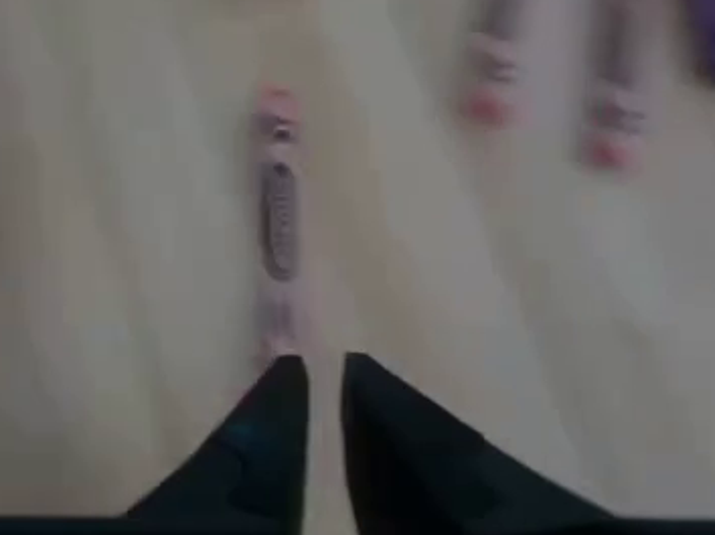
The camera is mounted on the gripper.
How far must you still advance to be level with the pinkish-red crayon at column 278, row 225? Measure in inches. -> ~3 inches
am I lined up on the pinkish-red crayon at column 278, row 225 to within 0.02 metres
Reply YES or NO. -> YES
